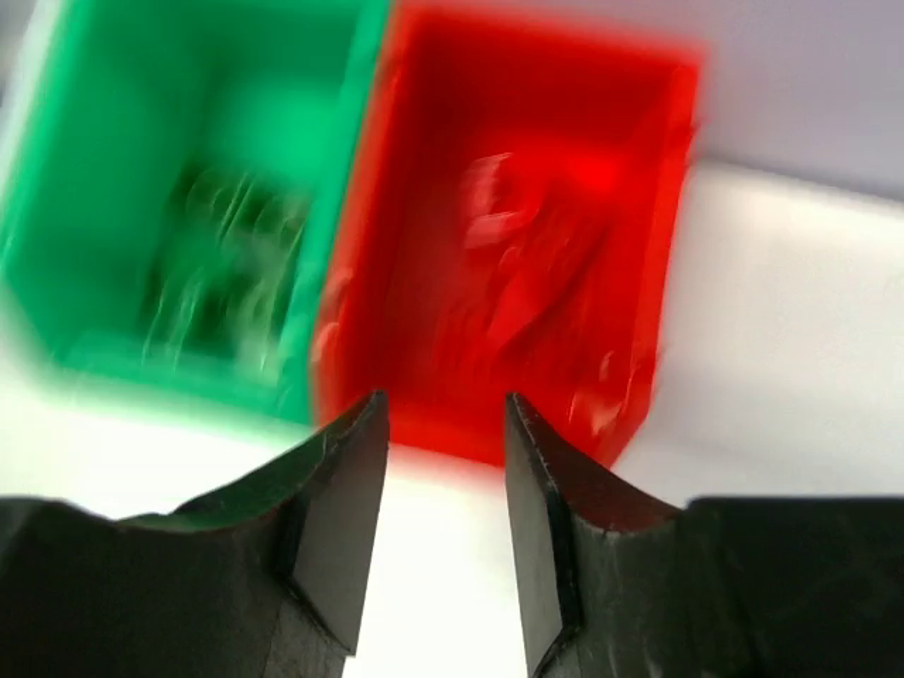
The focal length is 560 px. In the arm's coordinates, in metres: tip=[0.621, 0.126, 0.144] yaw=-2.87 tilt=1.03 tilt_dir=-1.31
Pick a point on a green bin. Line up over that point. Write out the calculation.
Green bin: pixel (84, 170)
Where the gripper would land: (452, 412)
Offset right in the image ≈ -0.143 m
Offset up in the image ≈ 0.093 m
Image right, in the arm's axes = (cos(yaw), sin(yaw)) = (cos(-2.87), sin(-2.87)) = (-0.963, -0.268)
Image up, in the arm's axes = (-sin(yaw), cos(yaw)) = (0.268, -0.963)
Move = offset right · image right + offset up · image up = -0.143 · (-0.963, -0.268) + 0.093 · (0.268, -0.963) = (0.163, -0.051) m
New position = tip + move = (0.621, 0.126) + (0.163, -0.051) = (0.784, 0.075) m
Distance to move = √(0.163² + (-0.051)²) = 0.171 m
Lined up before the move (within 0.02 m)? 0.171 ≥ 0.02, so no
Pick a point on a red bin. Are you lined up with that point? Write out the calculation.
Red bin: pixel (664, 254)
Where the gripper would land: (452, 412)
Offset right in the image ≈ 0.079 m
Offset up in the image ≈ 0.057 m
Image right, in the arm's axes = (cos(yaw), sin(yaw)) = (cos(-2.87), sin(-2.87)) = (-0.963, -0.268)
Image up, in the arm's axes = (-sin(yaw), cos(yaw)) = (0.268, -0.963)
Move = offset right · image right + offset up · image up = 0.079 · (-0.963, -0.268) + 0.057 · (0.268, -0.963) = (-0.061, -0.076) m
New position = tip + move = (0.621, 0.126) + (-0.061, -0.076) = (0.560, 0.050) m
Distance to move = √((-0.061)² + (-0.076)²) = 0.097 m
Lined up (within 0.02 m)? 0.097 ≥ 0.02, so no
